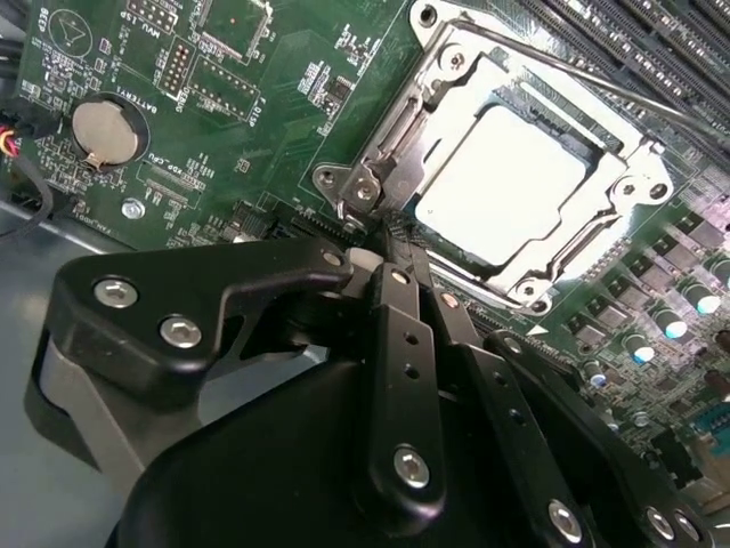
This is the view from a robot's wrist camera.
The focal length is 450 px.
I'd like to know which is nearer the camera: point (318, 244) or the coin battery at pixel (104, 131).
Answer:
point (318, 244)
Find the depth of the cpu cover at pixel (546, 90).
Answer:
roughly 131 millimetres
Give me the depth of the thin silver locking lever at pixel (395, 131).
Answer:
roughly 135 millimetres
Work out which of point (447, 220) and point (697, 386) is closer to the camera.
Answer:
point (447, 220)
